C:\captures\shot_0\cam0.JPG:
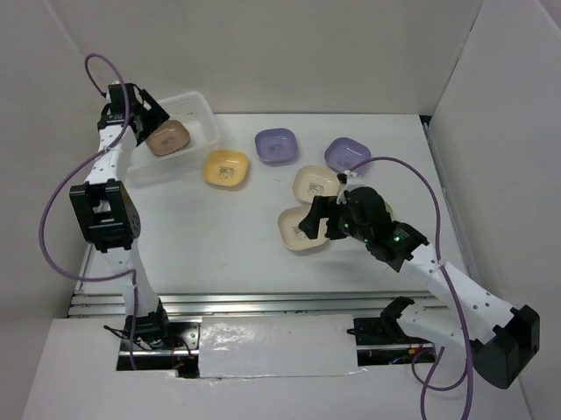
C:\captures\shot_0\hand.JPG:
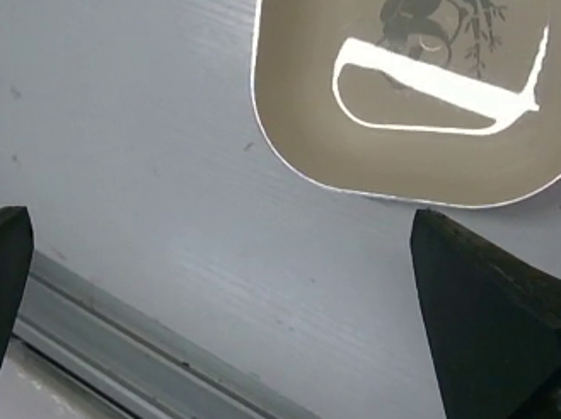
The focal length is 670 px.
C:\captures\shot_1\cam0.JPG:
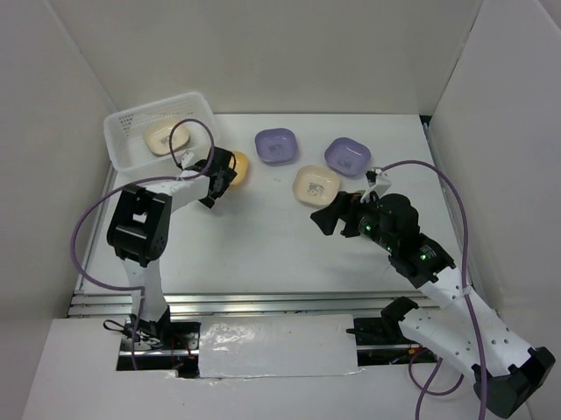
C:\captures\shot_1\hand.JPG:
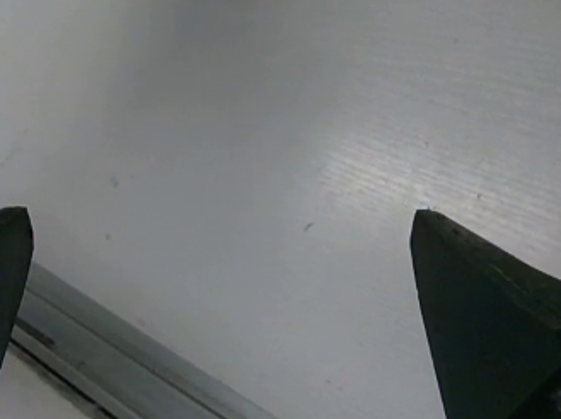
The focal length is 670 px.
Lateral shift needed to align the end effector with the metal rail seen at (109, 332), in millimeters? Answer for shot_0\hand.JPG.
71 millimeters left to line up with the metal rail seen at (109, 332).
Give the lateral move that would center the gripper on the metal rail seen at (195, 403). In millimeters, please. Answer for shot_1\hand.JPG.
Looks like 25 millimeters left.
